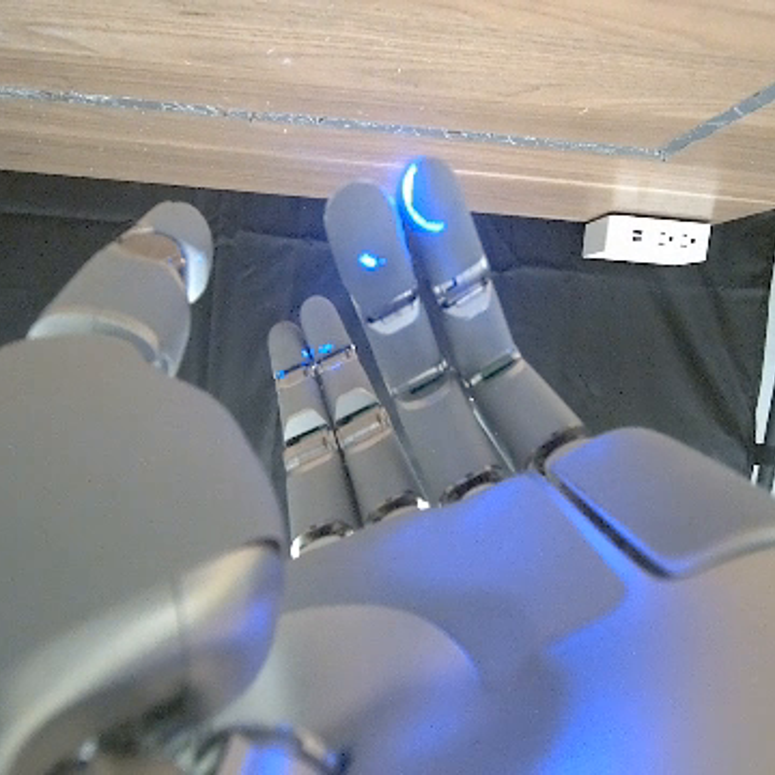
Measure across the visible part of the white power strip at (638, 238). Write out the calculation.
Physical size ≈ 15.3 cm
Endpoints: (584, 234), (706, 245)
Size in the image = √((706 − 584)² + (245 − 234)²) = 122 px
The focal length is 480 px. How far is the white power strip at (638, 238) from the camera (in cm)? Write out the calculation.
Distance = focal length × physical size / size in the image = 480 × 15.3 / 122 = 60.2 cm
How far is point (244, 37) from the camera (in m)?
0.29
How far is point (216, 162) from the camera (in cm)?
52.7
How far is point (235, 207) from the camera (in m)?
0.65
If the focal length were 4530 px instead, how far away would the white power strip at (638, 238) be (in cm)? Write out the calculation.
Distance = focal length × physical size / size in the image = 4530 × 15.3 / 122 = 568.1 cm
